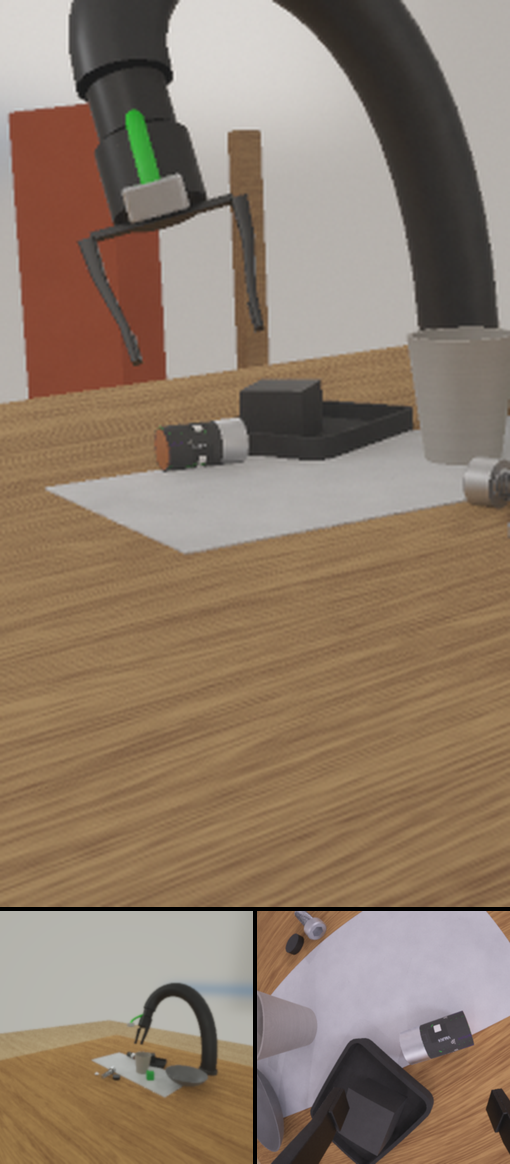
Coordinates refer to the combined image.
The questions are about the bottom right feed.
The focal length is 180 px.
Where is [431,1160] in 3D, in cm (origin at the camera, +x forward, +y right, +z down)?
(18.1, 5.2, 15.4)

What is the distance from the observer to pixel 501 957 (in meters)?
0.142

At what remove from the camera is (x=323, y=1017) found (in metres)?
0.233

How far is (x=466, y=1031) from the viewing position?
5.19 inches

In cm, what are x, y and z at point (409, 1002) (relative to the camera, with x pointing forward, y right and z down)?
(18.4, 2.7, -3.7)

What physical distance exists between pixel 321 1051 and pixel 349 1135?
116 millimetres

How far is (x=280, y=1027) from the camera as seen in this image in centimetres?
17.2

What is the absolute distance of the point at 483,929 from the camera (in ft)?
0.484

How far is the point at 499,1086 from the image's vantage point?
149mm

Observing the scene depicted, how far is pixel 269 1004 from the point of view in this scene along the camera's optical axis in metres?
0.163

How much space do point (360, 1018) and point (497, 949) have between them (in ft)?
0.563

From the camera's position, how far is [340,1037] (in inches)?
8.74

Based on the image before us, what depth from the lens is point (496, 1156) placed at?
0.148 m

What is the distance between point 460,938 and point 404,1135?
0.222 meters

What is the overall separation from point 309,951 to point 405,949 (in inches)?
6.46

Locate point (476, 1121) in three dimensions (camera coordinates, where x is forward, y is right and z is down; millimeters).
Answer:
(159, 96, 92)
